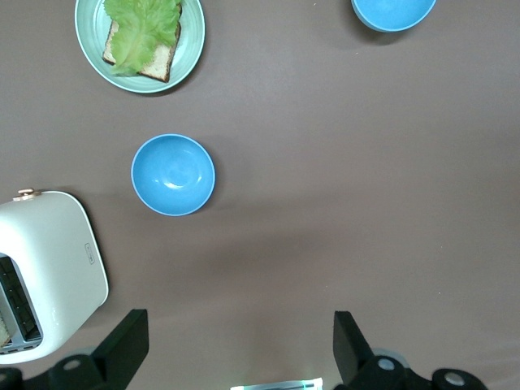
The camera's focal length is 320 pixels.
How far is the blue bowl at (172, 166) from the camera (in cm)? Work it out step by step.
Actual size ≈ 13.5 cm
Edge pixels: (131, 175), (214, 175)
Apparent size = 214 - 131 = 83 px
Distance from the camera = focal length × actual size / apparent size = 320 × 13.5 / 83 = 52.0 cm
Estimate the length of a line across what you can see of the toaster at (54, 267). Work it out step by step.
Actual size ≈ 25.5 cm
Edge pixels: (54, 191), (54, 351)
Apparent size = 351 - 191 = 160 px
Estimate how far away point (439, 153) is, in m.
0.569
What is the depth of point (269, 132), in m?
0.551
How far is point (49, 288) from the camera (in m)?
0.430
